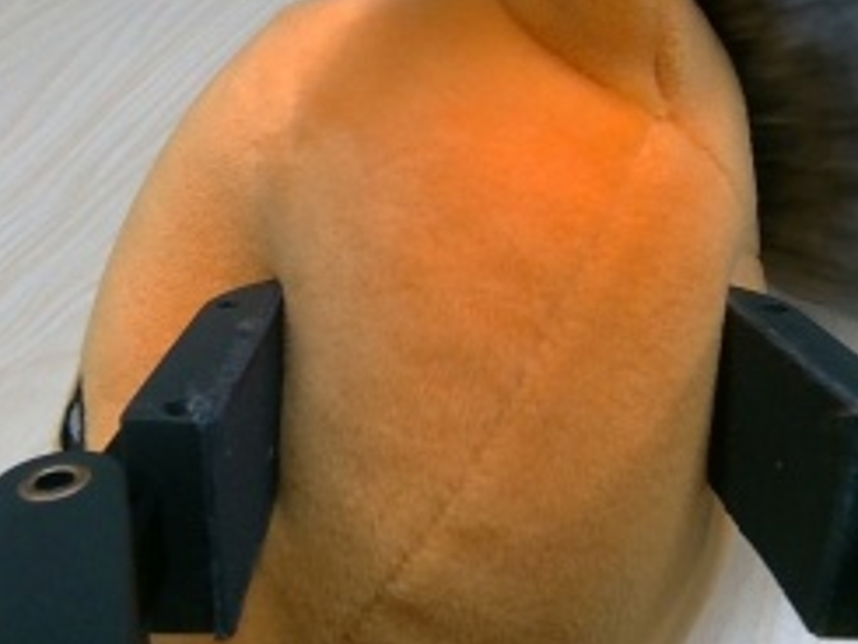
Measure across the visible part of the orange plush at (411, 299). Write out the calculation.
Physical span ≈ 8.3 cm
Opposite edges: (99, 299), (723, 299)
Apparent span = 723 - 99 = 624 px
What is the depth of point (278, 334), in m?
0.09
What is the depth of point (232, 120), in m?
0.10
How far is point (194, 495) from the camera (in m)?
0.07
